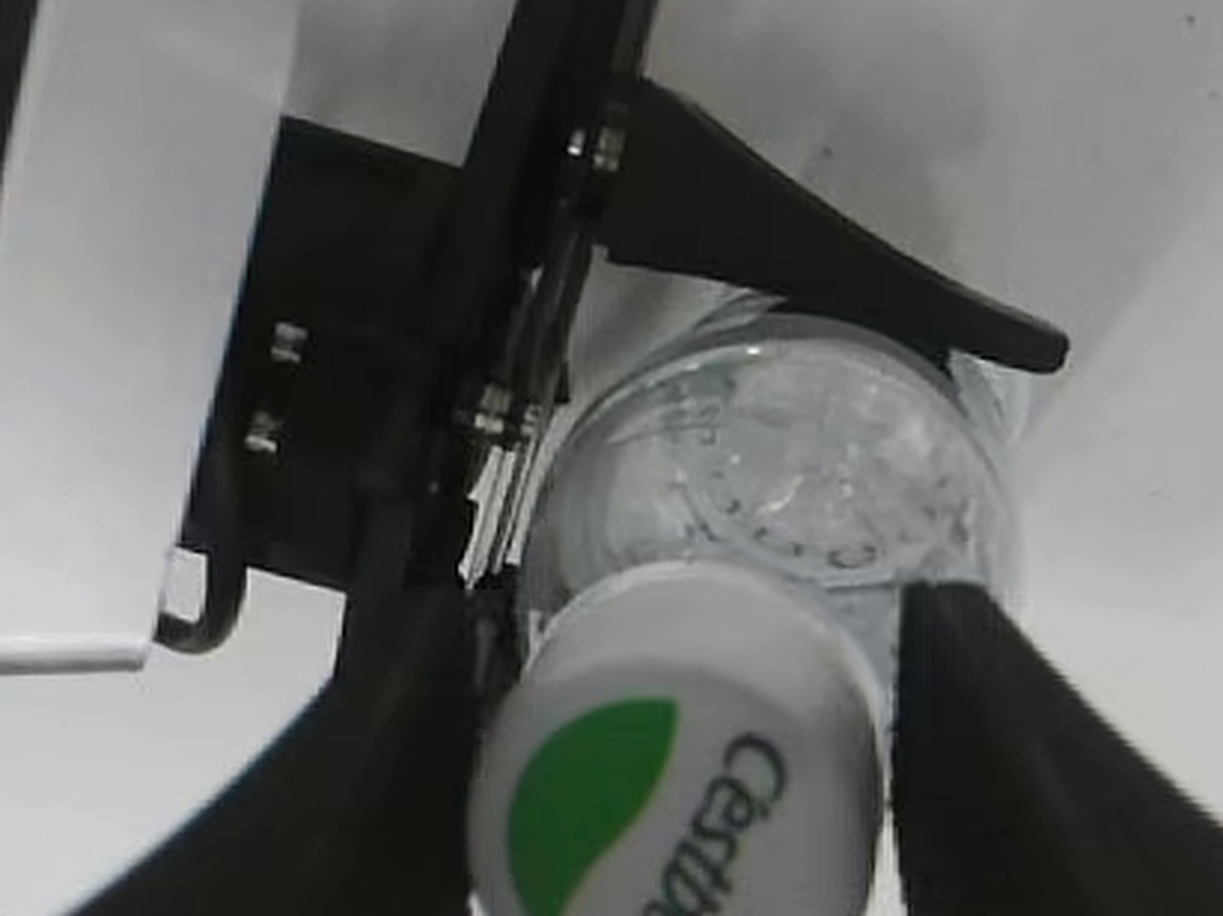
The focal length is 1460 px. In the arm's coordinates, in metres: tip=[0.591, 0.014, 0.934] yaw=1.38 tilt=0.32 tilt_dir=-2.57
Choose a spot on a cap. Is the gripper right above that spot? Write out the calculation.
Cap: at (676, 834)
Going straight down, the gripper lands at: (692, 697)
Error right in the picture ≈ 0.000 m
Error up in the picture ≈ -0.007 m
Picture right, in the arm's axes = (cos(yaw), sin(yaw)) = (cos(1.38), sin(1.38)) = (0.190, 0.982)
Picture up, in the arm's axes = (-sin(yaw), cos(yaw)) = (-0.982, 0.190)
Move = error right × picture right + error up × picture up = 0.000 × (0.190, 0.982) + (-0.007) × (-0.982, 0.190) = (0.007, -0.001) m
New position = tip + move = (0.591, 0.014) + (0.007, -0.001) = (0.598, 0.013) m
Length of the move = √(0.007² + (-0.001)²) = 0.007 m
Lined up (within 0.02 m)? 0.007 < 0.02, so yes
